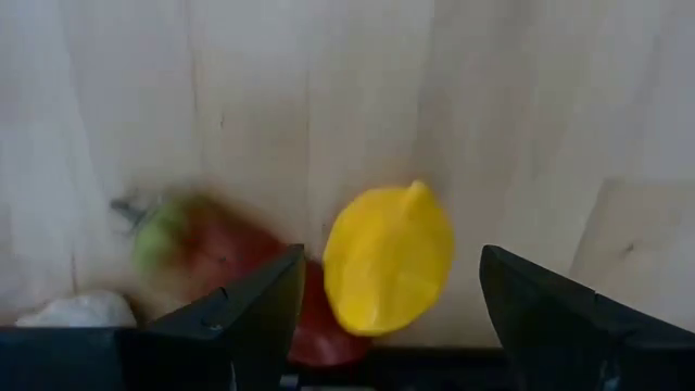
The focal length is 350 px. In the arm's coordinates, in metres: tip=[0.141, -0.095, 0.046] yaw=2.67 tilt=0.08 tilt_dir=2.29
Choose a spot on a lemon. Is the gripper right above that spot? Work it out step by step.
Lemon: at (388, 261)
Going straight down, the gripper lands at: (374, 229)
Gap right in the picture ≈ 0.004 m
Gap up in the picture ≈ -0.010 m
Picture right, in the arm's axes = (cos(yaw), sin(yaw)) = (cos(2.67), sin(2.67)) = (-0.891, 0.454)
Picture up, in the arm's axes = (-sin(yaw), cos(yaw)) = (-0.454, -0.891)
Move = gap right * picture right + gap up * picture up = 0.004 * (-0.891, 0.454) + (-0.010) * (-0.454, -0.891) = (0.001, 0.011) m
New position = tip + move = (0.141, -0.095) + (0.001, 0.011) = (0.142, -0.084) m
Length of the move = sqrt(0.001^2 + 0.011^2) = 0.011 m
Lined up (within 0.02 m)? 0.011 < 0.02, so yes
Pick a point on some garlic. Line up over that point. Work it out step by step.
Garlic: at (75, 310)
Going straight down, the gripper lands at: (374, 229)
Gap right in the picture ≈ -0.131 m
Gap up in the picture ≈ -0.044 m
Picture right, in the arm's axes = (cos(yaw), sin(yaw)) = (cos(2.67), sin(2.67)) = (-0.891, 0.454)
Picture up, in the arm's axes = (-sin(yaw), cos(yaw)) = (-0.454, -0.891)
Move = gap right * picture right + gap up * picture up = -0.131 * (-0.891, 0.454) + (-0.044) * (-0.454, -0.891) = (0.137, -0.020) m
New position = tip + move = (0.141, -0.095) + (0.137, -0.020) = (0.278, -0.115) m
Length of the move = sqrt(0.137^2 + (-0.020)^2) = 0.138 m
Already lined up (within 0.02 m)? 0.138 >= 0.02, so no
